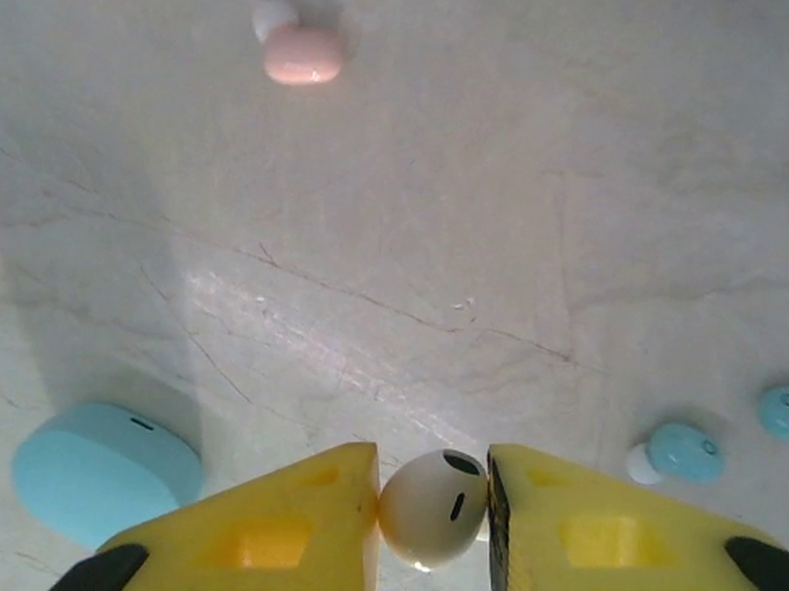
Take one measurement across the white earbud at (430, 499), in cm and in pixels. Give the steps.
Actual size ≈ 1.4 cm
Endpoints: (410, 461), (460, 552)
Size in the image = √((460 − 410)² + (552 − 461)²) = 104 px
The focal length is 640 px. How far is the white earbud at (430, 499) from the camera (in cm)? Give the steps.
Depth = focal length × actual size ÷ size in the image = 640 × 1.4 ÷ 104 = 8.6 cm
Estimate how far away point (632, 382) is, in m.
0.20
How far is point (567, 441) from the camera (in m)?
0.21
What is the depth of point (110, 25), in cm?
18.5
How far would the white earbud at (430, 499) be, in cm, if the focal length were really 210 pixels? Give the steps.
Depth = focal length × actual size ÷ size in the image = 210 × 1.4 ÷ 104 = 2.8 cm
